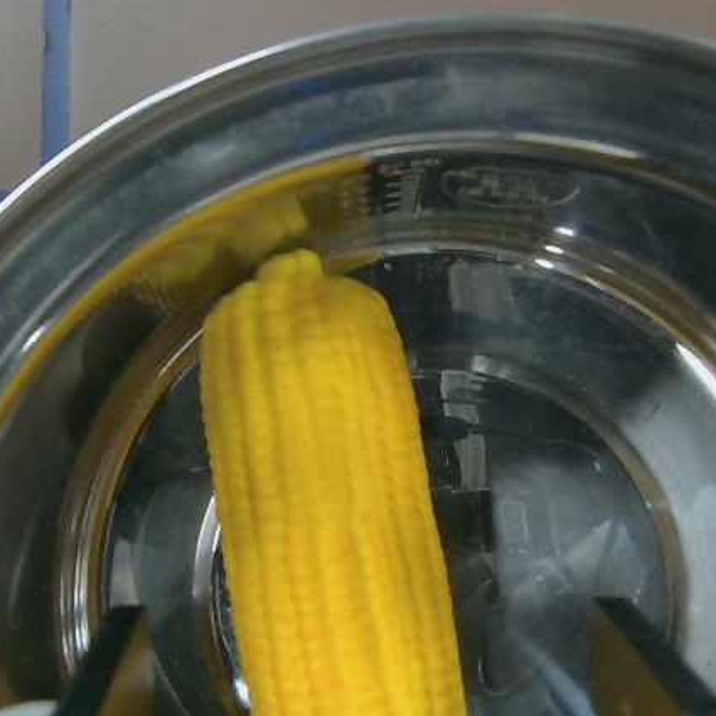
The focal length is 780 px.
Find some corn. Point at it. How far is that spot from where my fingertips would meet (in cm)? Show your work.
Where the fingertips would meet: at (364, 626), depth ≈ 16.0 cm
Corn: at (339, 585), depth ≈ 16.6 cm
Ahead = object depth − fingertip depth = 16.6 − 16.0 = 0.6 cm
Right of the fingertips ≈ -0.5 cm
Down from the fingertips ≈ -0.7 cm
Straight-line distance = √(ahead² + right² + down²) = √(0.6² + (-0.5)² + (-0.7)²) = 1.0 cm
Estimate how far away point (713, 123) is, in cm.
13.4
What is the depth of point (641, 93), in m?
0.13
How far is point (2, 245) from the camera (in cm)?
13.9
